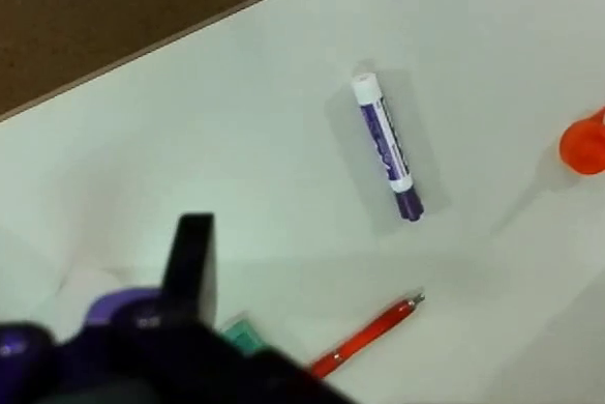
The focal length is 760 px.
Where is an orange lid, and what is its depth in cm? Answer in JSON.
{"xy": [588, 142], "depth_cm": 57.1}
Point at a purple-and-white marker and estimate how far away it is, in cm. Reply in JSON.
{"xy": [368, 93], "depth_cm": 54.8}
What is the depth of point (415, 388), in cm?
65.0
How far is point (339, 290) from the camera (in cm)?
61.4
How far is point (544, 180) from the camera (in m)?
0.60
